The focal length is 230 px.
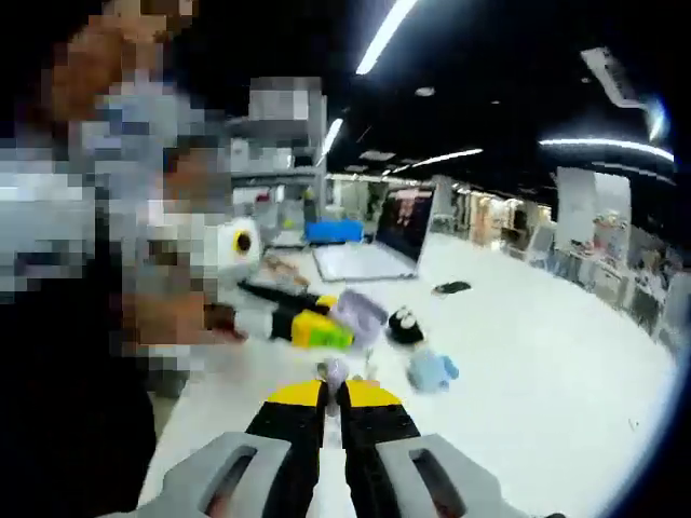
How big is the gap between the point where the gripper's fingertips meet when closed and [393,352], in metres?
0.184

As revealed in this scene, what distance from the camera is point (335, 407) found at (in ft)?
0.352

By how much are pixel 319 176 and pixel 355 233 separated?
1029 mm

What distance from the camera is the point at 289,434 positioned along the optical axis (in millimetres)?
59

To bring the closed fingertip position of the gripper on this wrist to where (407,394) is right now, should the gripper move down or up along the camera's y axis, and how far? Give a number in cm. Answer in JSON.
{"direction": "down", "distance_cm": 7.8}

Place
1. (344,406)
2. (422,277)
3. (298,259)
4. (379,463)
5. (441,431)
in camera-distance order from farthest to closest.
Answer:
1. (298,259)
2. (422,277)
3. (441,431)
4. (344,406)
5. (379,463)

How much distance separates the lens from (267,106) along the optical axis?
5.613ft

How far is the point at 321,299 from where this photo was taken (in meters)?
0.229

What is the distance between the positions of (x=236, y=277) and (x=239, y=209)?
2082mm

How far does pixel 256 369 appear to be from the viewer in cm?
24.9

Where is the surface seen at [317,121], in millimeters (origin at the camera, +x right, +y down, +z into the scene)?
(-186, -1488, 1861)

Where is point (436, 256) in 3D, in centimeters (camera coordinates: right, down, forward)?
(38.9, -6.7, 82.8)

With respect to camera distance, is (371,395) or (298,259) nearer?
(371,395)

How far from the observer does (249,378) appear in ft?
0.764

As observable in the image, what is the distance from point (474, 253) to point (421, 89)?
2.655 meters

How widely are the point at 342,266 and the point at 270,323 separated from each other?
461 millimetres

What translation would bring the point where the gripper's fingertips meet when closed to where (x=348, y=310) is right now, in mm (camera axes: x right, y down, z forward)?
(-2, -23, 69)

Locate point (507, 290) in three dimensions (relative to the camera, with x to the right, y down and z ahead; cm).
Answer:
(47.3, 4.8, 49.9)

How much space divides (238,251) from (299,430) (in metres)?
0.178

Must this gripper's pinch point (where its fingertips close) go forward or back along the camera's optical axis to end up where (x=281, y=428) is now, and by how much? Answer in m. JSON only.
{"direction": "back", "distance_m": 0.066}

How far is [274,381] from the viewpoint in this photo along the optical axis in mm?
233

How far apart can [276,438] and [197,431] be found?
17.8 centimetres

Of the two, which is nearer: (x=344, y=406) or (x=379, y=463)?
(x=379, y=463)

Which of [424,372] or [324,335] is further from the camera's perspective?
[424,372]

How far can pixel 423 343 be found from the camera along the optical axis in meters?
0.308

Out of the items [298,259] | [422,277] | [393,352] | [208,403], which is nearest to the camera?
[208,403]

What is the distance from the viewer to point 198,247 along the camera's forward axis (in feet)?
0.570
